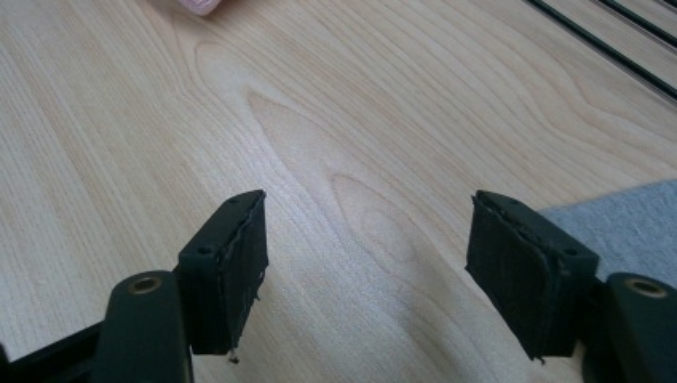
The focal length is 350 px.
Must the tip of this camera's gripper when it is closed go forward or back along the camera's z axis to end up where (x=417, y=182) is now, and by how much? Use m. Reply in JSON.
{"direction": "forward", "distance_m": 0.029}

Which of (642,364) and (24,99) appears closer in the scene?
(642,364)

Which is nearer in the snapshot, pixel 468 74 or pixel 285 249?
pixel 285 249

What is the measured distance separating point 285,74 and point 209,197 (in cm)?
6.9

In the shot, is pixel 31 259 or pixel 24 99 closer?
pixel 31 259

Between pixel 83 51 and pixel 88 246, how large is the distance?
0.10 m

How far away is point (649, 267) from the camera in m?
0.13

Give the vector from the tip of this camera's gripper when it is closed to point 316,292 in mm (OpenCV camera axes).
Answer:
(-16, 29, 9)

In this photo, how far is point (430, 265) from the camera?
0.417 ft

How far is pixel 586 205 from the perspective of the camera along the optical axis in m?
0.14

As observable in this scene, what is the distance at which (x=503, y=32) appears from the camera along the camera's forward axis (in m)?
0.18

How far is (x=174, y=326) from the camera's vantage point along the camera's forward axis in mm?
53

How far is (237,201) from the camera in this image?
89 millimetres

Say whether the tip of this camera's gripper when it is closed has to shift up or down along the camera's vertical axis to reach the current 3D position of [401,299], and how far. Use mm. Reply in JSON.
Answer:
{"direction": "down", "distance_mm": 31}

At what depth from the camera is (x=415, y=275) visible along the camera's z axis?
126 millimetres

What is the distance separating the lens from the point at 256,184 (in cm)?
13.9

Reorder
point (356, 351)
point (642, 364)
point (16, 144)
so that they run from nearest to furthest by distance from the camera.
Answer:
point (642, 364) → point (356, 351) → point (16, 144)

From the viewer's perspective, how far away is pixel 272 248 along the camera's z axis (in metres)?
0.13

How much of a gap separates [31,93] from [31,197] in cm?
5.4

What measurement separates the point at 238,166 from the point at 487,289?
0.333ft

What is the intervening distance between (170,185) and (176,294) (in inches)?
3.47

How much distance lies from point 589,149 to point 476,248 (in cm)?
9.8

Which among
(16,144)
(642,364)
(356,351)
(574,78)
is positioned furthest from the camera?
(574,78)

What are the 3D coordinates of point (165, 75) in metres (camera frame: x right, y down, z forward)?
(-0.081, -0.054, 0.161)

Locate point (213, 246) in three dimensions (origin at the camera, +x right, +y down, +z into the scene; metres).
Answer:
(-0.024, 0.011, 0.067)

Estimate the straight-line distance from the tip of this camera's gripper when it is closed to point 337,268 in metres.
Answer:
0.03

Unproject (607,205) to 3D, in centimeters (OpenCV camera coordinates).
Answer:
(10.8, 0.6, 13.7)
